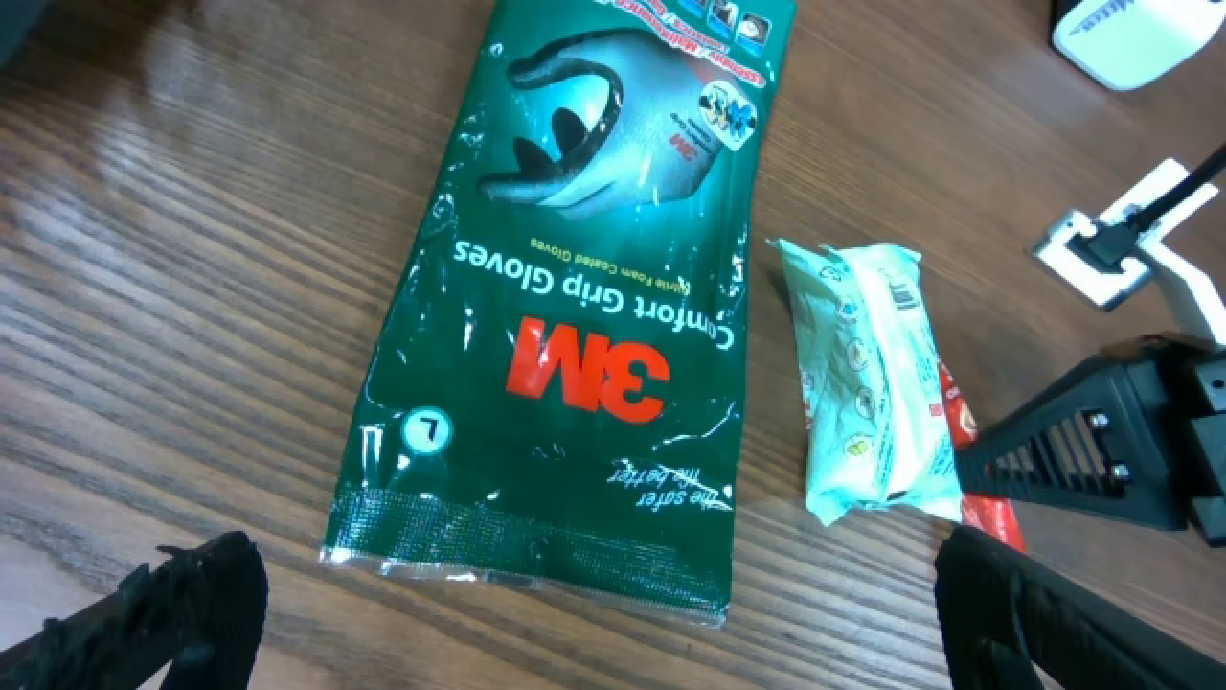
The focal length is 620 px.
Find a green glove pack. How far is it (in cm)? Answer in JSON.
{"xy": [539, 470], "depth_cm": 21.2}
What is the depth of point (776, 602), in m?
0.25
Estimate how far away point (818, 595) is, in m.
0.26
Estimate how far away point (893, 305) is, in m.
0.26
